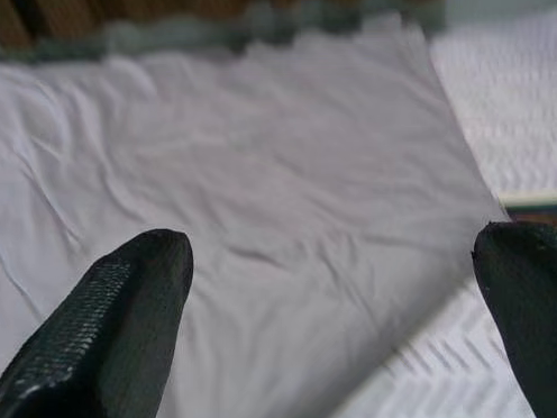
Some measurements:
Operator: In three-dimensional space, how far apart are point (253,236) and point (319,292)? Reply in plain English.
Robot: Point (253,236) and point (319,292) sit about 5.2 in from each other.
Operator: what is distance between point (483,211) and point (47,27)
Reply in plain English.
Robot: The estimated distance from point (47,27) to point (483,211) is 41.5 in.
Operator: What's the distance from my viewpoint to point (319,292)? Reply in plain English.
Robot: From the viewpoint of this photo, point (319,292) is 16.1 in away.
